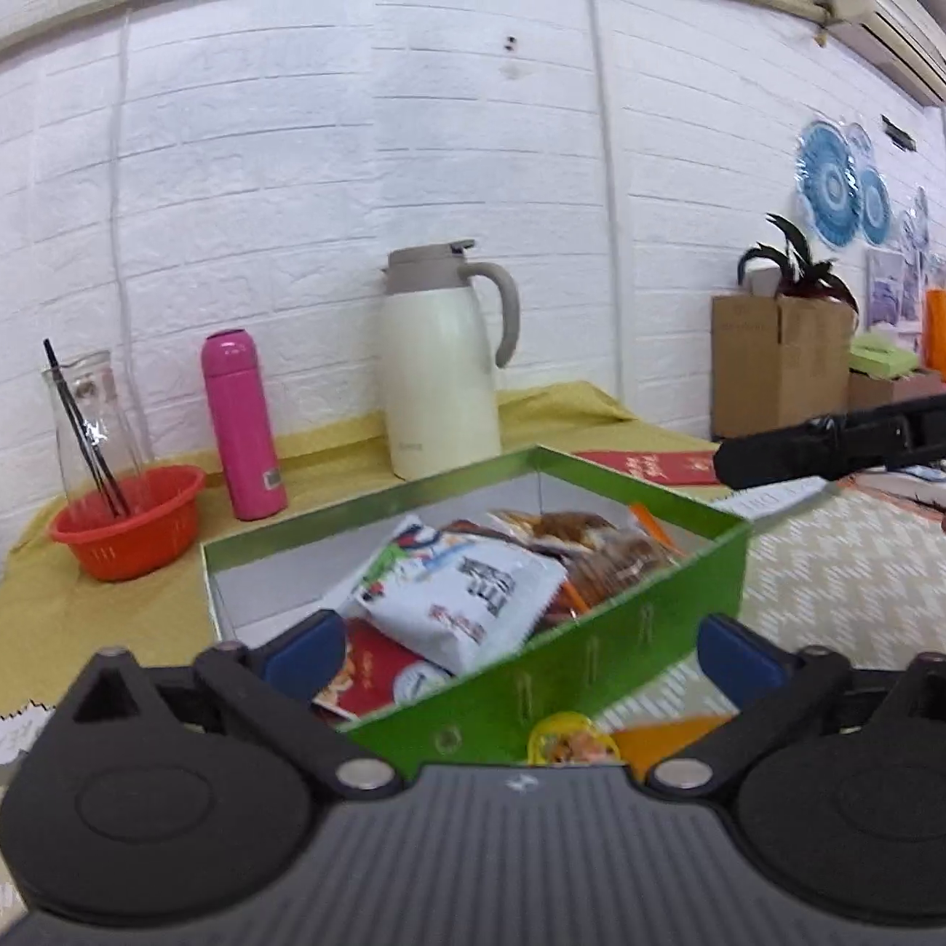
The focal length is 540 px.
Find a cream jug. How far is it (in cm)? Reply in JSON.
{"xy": [439, 378], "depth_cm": 56.2}
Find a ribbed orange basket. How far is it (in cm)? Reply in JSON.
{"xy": [129, 521], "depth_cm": 37.5}
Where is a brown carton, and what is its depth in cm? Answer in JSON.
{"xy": [776, 364], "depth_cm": 79.3}
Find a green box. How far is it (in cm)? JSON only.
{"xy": [583, 654], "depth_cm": 23.1}
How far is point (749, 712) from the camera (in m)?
0.07
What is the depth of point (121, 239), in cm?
43.3
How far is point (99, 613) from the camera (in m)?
0.34
